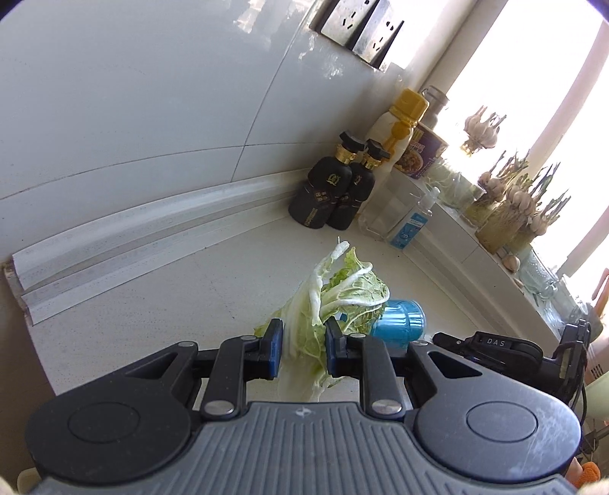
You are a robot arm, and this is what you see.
What distance separates the speckled worktop near (171, 305) from the camera?
Answer:
229 millimeters
In this image, which is closer: the spot at pixel (89, 196) or the spot at pixel (303, 181)?
Answer:
the spot at pixel (89, 196)
Which is more close to camera, the spot at pixel (405, 267) or the pale green cabbage leaf near (335, 301)?
Answer:
the pale green cabbage leaf near (335, 301)
